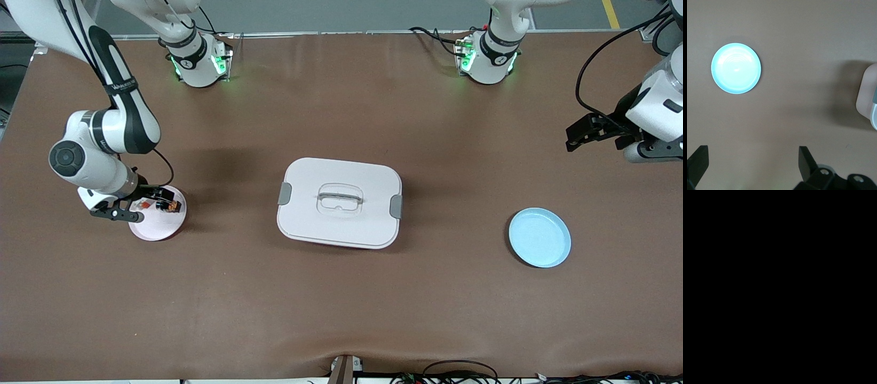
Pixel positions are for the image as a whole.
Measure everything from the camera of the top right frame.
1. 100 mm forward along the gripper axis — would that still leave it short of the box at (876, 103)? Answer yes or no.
yes
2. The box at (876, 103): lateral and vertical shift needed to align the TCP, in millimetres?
right: 332 mm, up: 21 mm
